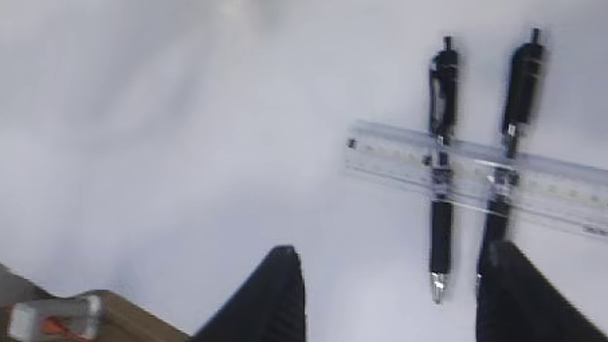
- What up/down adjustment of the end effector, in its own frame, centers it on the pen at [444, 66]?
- down by 48 millimeters
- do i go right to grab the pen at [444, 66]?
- yes
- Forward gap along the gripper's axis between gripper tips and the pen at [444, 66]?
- 244 millimeters
